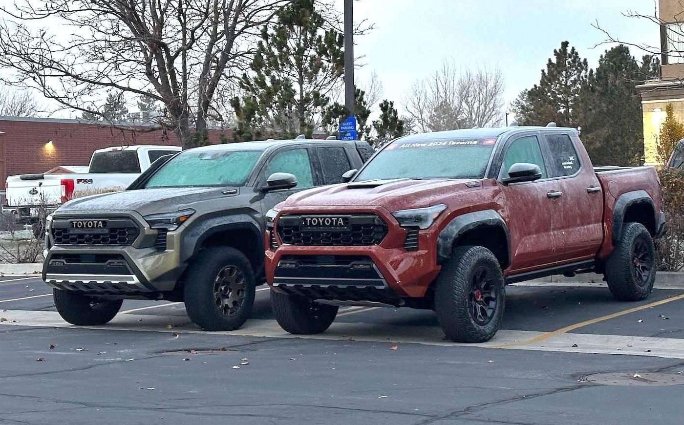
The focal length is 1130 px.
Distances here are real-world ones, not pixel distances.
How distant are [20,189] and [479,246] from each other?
18.4m

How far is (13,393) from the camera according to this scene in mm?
8298

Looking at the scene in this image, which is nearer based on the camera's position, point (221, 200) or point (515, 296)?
point (221, 200)

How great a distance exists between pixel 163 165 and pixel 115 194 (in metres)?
1.32

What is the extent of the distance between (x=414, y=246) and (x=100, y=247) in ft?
11.3

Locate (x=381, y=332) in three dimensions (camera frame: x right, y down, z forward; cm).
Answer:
(41, 124, 1167)

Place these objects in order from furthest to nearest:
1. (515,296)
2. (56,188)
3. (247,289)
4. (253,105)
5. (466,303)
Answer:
(56,188), (253,105), (515,296), (247,289), (466,303)

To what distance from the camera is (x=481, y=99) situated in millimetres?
78220

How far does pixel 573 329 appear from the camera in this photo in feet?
36.9

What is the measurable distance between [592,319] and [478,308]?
190 cm

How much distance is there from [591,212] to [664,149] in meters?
19.0

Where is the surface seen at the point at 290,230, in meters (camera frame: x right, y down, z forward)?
(-0.49, 0.17, 10.72)

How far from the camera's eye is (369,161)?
12165mm

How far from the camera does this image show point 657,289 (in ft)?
46.7

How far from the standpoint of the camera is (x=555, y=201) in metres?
11.8

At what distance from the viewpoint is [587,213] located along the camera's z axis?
12315 mm

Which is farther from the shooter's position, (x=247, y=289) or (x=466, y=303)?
(x=247, y=289)

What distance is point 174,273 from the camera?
11429 millimetres

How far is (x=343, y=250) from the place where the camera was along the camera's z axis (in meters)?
10.3

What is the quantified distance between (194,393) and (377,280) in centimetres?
252

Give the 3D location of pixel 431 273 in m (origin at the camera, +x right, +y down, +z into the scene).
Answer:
(0.81, 0.55, 10.20)

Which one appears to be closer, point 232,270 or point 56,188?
point 232,270

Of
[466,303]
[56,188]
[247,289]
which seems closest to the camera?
[466,303]
